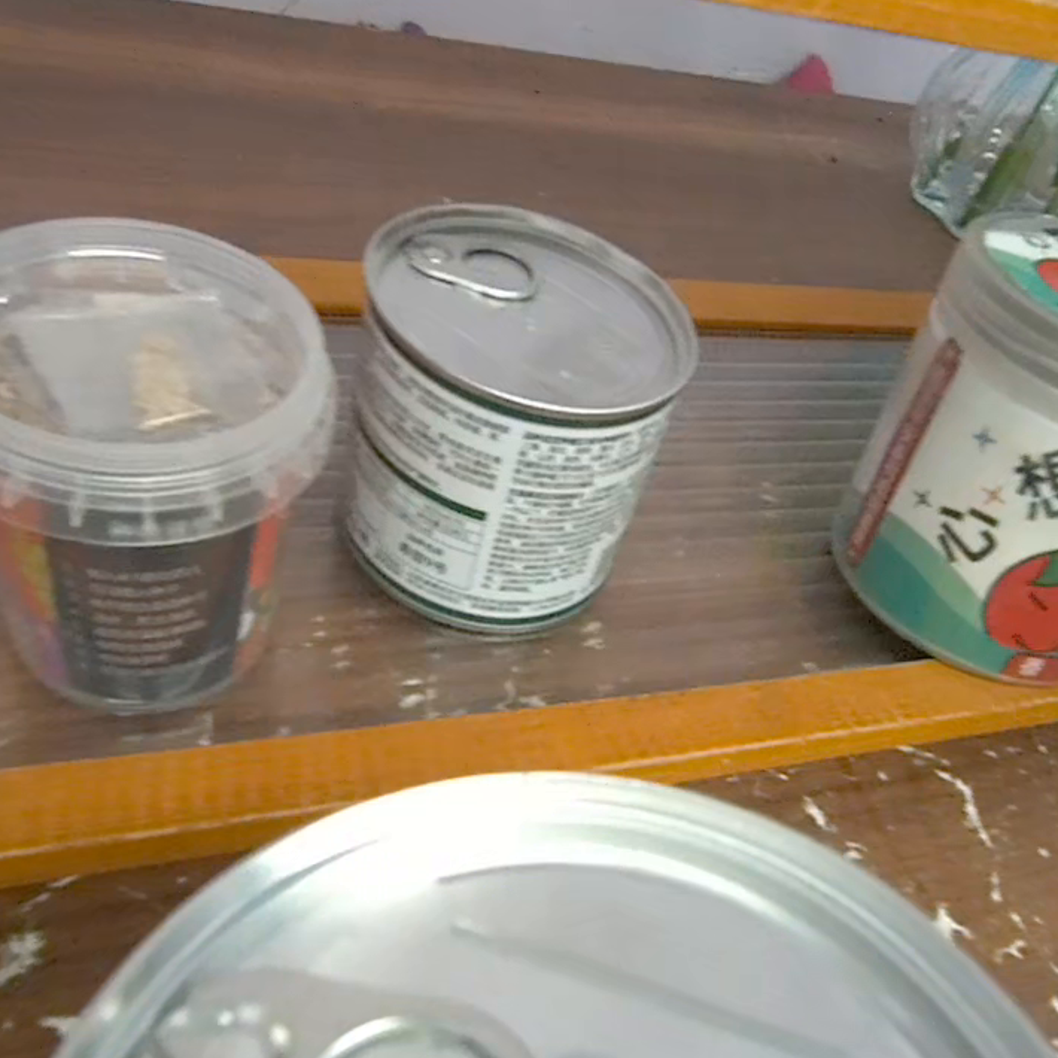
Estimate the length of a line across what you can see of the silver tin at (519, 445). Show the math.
Actual size ~ 9.7 cm
Endpoints: (504, 633), (538, 213)
Size in pixels = sqrt((538 - 504)**2 + (633 - 213)**2) = 421 px
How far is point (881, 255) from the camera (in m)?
0.476
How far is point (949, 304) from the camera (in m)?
0.242
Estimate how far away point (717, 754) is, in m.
0.228
